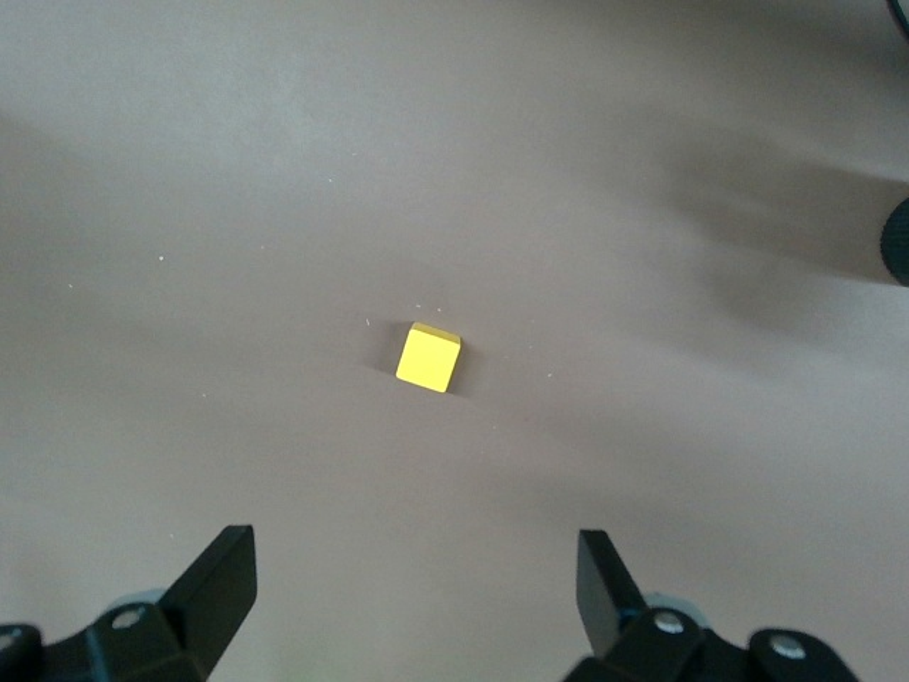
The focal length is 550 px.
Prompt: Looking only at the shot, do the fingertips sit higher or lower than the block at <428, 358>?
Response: The fingertips are lower in the shot.

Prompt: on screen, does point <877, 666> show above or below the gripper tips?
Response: In the image, point <877, 666> is below the gripper tips.

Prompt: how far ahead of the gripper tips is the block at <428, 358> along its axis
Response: It's 13.9 inches.

